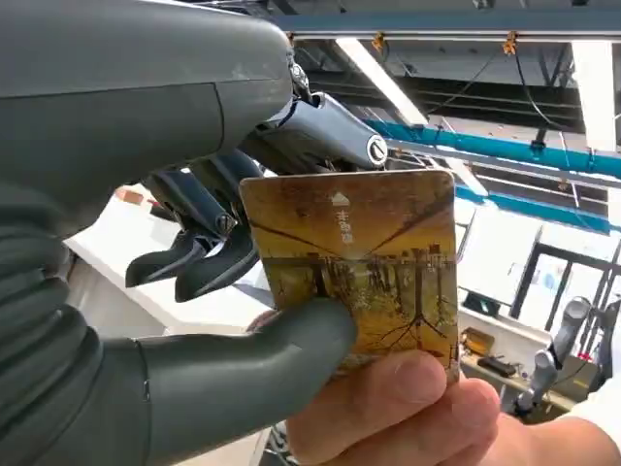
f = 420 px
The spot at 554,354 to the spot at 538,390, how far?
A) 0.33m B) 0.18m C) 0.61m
B) 0.18m
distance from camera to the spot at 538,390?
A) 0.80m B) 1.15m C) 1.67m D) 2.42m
C) 1.67m
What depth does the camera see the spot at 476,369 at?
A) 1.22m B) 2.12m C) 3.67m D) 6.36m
B) 2.12m
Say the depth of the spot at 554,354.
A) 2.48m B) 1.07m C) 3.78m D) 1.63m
D) 1.63m
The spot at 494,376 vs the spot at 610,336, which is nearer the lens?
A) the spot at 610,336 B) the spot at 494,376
A) the spot at 610,336
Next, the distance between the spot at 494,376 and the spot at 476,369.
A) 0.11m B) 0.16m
A) 0.11m
